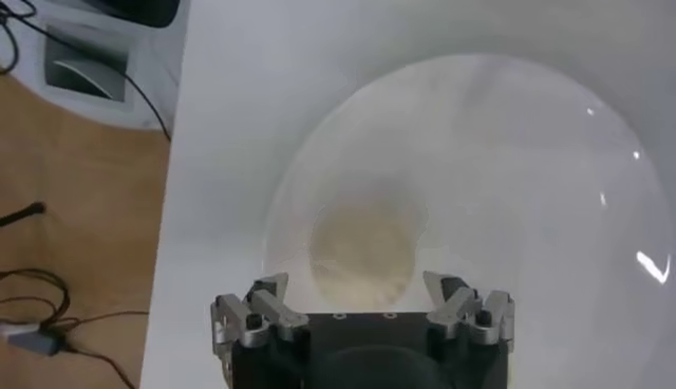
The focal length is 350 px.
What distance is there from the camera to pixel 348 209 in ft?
0.87

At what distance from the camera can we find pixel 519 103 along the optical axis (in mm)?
258

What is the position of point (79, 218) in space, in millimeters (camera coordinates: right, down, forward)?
(-755, 57, 1000)

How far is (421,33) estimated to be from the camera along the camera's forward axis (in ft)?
0.87

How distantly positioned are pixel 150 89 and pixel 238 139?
61.8 centimetres

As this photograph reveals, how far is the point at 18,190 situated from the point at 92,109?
455 millimetres

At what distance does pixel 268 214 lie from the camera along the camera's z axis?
26.8cm

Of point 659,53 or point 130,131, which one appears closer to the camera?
point 659,53

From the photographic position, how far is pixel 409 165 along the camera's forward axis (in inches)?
10.45

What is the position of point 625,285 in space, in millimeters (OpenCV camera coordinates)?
(229, 70, 280)

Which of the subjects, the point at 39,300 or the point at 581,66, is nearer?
the point at 581,66

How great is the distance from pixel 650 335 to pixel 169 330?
1.268 feet

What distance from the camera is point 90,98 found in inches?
29.96

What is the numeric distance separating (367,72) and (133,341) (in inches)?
44.25

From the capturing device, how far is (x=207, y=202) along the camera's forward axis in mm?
267

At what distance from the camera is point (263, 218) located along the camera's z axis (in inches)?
10.58

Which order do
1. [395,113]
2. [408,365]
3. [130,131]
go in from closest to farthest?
[408,365]
[395,113]
[130,131]

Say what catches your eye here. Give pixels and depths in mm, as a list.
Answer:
- bun (362, 248): 267 mm
